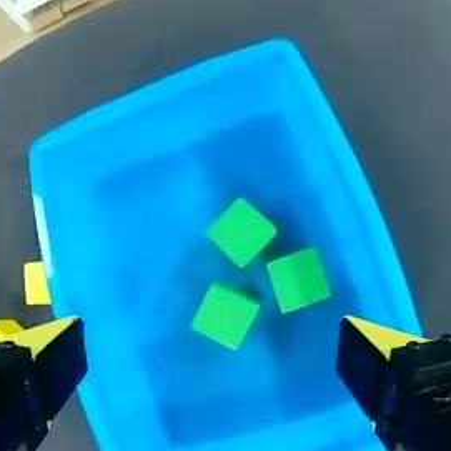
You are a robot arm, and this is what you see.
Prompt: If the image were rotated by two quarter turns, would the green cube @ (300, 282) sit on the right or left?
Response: Left

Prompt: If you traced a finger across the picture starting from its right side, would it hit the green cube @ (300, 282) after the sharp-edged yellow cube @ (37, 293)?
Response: No

